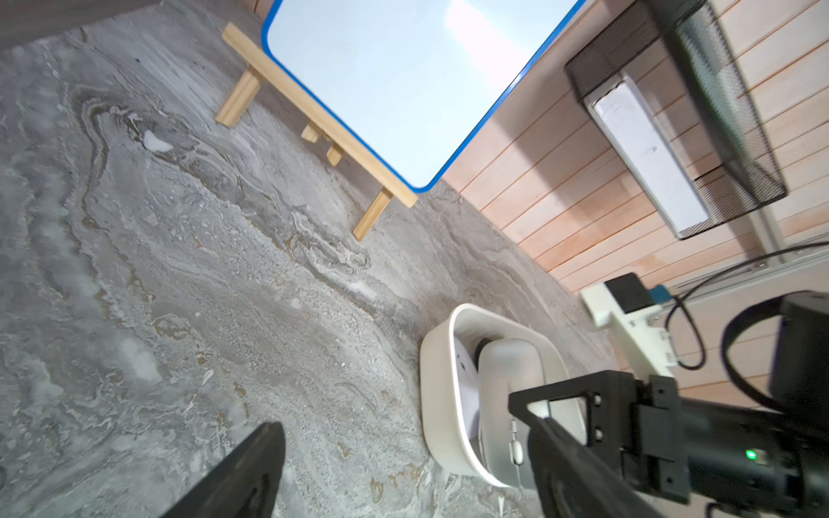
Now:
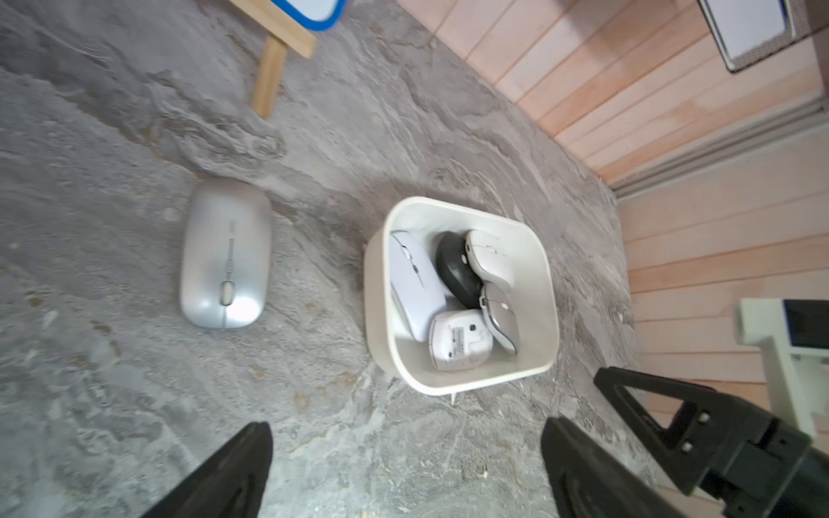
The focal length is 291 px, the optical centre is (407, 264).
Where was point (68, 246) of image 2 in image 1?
[229, 318]
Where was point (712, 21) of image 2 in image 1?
[657, 204]
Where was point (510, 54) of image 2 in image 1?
[514, 211]
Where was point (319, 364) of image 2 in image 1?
[390, 452]
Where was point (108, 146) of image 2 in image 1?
[265, 249]
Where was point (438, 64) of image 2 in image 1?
[464, 213]
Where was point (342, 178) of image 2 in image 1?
[406, 288]
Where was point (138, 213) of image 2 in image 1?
[276, 299]
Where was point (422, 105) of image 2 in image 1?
[456, 240]
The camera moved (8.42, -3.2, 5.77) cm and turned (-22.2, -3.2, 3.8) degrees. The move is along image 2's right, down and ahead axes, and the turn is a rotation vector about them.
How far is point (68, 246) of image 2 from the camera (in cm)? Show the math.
Match in image 1: (229, 318)
Lens distortion: small
Without the rotation = (229, 318) rotated by (22.2, 3.2, -3.8) degrees = (251, 215)
Disparity in x = 251 − 68 = 183 px
Pixels from centre = 251 − 407 = -156 px
Depth = (focal length × move right − pixels from centre × move ahead) ÷ disparity = (291 × 8.42 − (-156) × 5.77) ÷ 183 = (2450.22 − (-900.12)) ÷ 183 = 3350.34 ÷ 183 = 18.3 cm
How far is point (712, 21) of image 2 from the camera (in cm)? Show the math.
Match in image 1: (657, 204)
Lens distortion: small, but non-square pixels can throw off triangulation
Depth ≈ 26.6 cm
